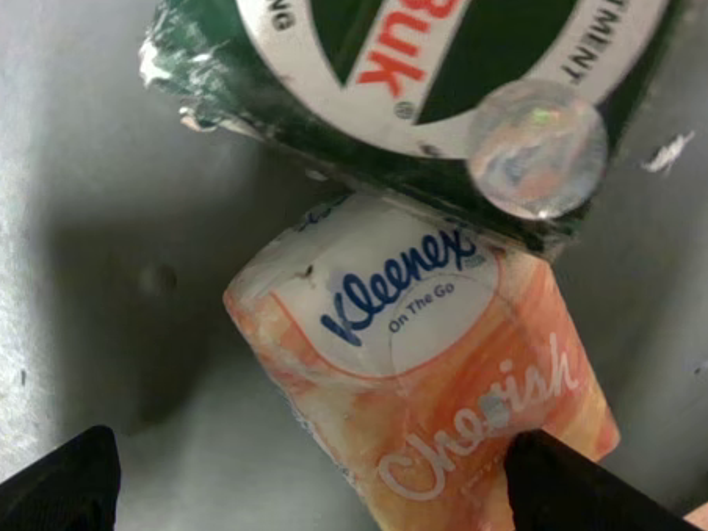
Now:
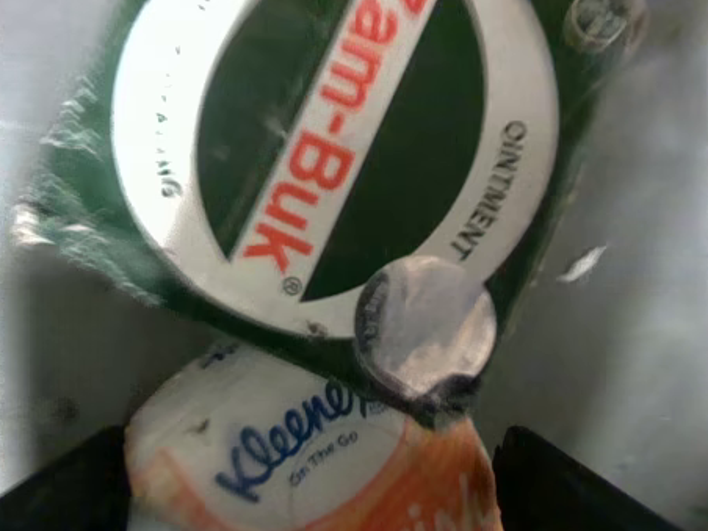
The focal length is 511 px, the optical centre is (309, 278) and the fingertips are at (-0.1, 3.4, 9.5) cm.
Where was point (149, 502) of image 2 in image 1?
[260, 339]
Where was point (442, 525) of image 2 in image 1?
[532, 381]
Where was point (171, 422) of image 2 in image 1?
[276, 272]
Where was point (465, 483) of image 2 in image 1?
[555, 343]
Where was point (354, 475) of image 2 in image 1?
[450, 325]
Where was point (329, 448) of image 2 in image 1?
[427, 298]
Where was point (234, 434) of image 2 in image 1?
[337, 280]
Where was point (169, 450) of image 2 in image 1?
[278, 292]
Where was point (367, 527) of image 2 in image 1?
[462, 376]
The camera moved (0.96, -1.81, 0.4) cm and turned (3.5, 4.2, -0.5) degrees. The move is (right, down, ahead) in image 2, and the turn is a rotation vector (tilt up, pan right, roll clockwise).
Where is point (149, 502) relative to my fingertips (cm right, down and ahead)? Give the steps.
In image 1: (260, 339)
Lens distortion: small
Corrected for the turn = (260, 339) rotated by (-3.5, -4.2, 0.5) degrees = (221, 371)
Disparity in y = 371 − 502 = -131 px
Pixels from centre = 371 − 278 = 93 px
Depth = (focal length × move down − pixels from centre × move ahead) ÷ disparity = (511 × (-1.81) − 93 × 0.4) ÷ (-131) = (-924.91 − 37.2) ÷ (-131) = -962.11 ÷ (-131) = 7.3 cm
Right of the camera = (x − centre x) × depth ÷ focal length = (149 − 309) × 7.3 ÷ 511 = -2.3 cm
Down from the camera = (y − centre y) × depth ÷ focal length = (502 − 278) × 7.3 ÷ 511 = 3.2 cm
From the fingertips = (right, down, depth) − fingertips = (-2.3, 3.2, 7.3) − (-0.1, 3.4, 9.5) = (-2.2, -0.2, -2.2) cm
Between the fingers? maybe
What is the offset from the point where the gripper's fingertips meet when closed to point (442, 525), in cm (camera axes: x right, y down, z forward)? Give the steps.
In image 1: (532, 381)
Lens distortion: small
Corrected for the turn = (532, 381) rotated by (-3.5, -4.2, 0.5) degrees = (490, 412)
Disparity in y = 412 − 525 = -113 px
Pixels from centre = 412 − 278 = 134 px
Depth = (focal length × move down − pixels from centre × move ahead) ÷ disparity = (511 × (-1.81) − 134 × 0.4) ÷ (-113) = (-924.91 − 53.6) ÷ (-113) = -978.51 ÷ (-113) = 8.7 cm
Right of the camera = (x − centre x) × depth ÷ focal length = (442 − 309) × 8.7 ÷ 511 = 2.3 cm
Down from the camera = (y − centre y) × depth ÷ focal length = (525 − 278) × 8.7 ÷ 511 = 4.2 cm
From the fingertips = (right, down, depth) − fingertips = (2.3, 4.2, 8.7) − (-0.1, 3.4, 9.5) = (2.4, 0.8, -0.8) cm
Between the fingers? maybe
